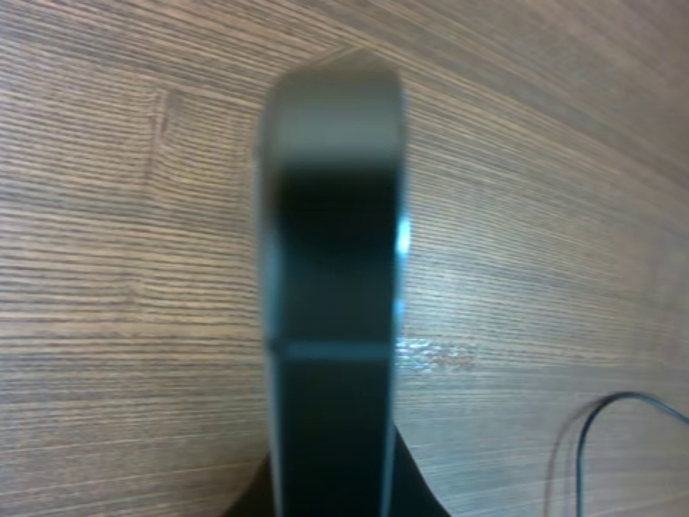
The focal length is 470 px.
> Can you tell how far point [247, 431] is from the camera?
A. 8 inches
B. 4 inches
A
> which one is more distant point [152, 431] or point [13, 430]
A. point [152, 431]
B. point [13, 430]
A
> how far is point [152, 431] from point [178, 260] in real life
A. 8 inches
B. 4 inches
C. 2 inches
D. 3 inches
D
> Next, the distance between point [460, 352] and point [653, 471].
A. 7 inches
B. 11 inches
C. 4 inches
B
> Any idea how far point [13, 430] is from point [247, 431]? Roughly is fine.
3 inches
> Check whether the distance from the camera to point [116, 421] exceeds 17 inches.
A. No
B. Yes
A
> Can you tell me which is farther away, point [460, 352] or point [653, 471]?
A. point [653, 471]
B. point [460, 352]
A
